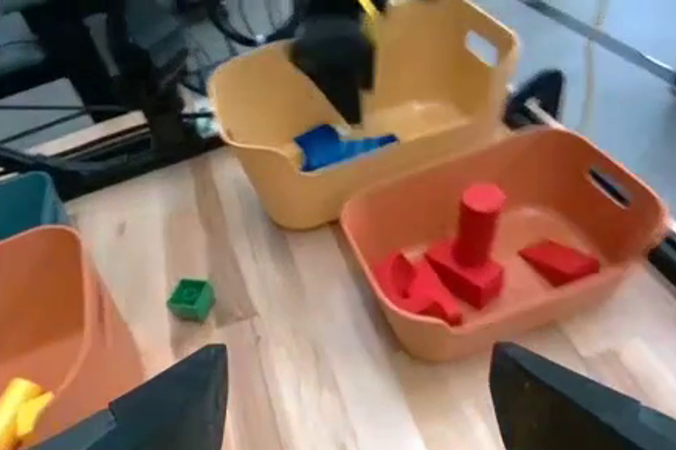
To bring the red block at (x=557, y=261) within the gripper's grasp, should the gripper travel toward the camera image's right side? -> yes
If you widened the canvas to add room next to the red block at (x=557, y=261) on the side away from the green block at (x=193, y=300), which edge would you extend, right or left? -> right
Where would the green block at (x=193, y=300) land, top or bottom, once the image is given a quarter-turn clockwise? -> top
